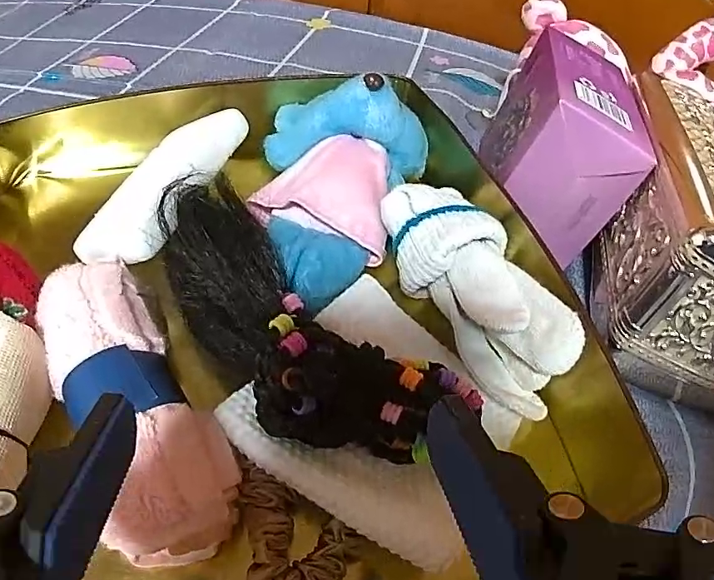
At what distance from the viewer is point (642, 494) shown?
0.492 ft

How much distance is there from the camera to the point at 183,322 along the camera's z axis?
19.6cm

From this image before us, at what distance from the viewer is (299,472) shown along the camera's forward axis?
16.0cm

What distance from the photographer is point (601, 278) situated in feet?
0.787

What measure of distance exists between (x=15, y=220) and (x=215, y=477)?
0.205 meters

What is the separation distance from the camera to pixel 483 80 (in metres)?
0.413

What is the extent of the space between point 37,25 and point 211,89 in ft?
1.204

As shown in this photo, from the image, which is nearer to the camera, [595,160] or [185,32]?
[595,160]

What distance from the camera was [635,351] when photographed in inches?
8.24

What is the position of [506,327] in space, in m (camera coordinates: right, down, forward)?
(0.059, 0.015, 0.197)

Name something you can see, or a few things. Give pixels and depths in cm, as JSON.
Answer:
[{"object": "brown scrunchie", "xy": [285, 557], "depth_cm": 15.1}, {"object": "pink towel roll", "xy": [117, 334], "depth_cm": 17.0}, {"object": "gold tray", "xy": [18, 166], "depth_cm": 25.2}, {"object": "purple carton", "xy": [568, 149], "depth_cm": 21.2}, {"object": "blue plush toy", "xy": [356, 126], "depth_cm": 24.5}, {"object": "white cloth", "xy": [352, 483], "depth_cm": 15.9}]

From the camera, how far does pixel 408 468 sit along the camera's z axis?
0.546ft

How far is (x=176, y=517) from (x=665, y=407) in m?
0.225

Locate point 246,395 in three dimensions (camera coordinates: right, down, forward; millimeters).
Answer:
(-39, 38, 179)

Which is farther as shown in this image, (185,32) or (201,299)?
(185,32)

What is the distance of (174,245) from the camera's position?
195 mm

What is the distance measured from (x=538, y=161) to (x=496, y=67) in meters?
0.266

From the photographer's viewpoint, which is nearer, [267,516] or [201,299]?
[267,516]
